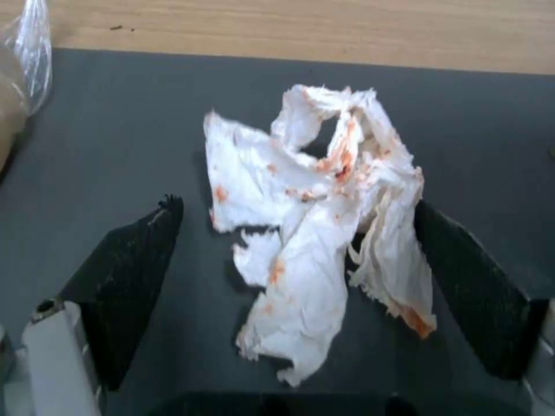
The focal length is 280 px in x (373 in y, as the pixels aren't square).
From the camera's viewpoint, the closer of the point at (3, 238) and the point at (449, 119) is the point at (3, 238).
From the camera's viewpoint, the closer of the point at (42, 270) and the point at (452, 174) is the point at (42, 270).
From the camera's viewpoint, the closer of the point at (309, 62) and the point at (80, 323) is the point at (80, 323).
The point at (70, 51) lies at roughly 16.6 centimetres from the camera.
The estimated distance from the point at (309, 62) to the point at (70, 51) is 14.6 centimetres.
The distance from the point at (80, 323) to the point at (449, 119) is 20.1 centimetres.
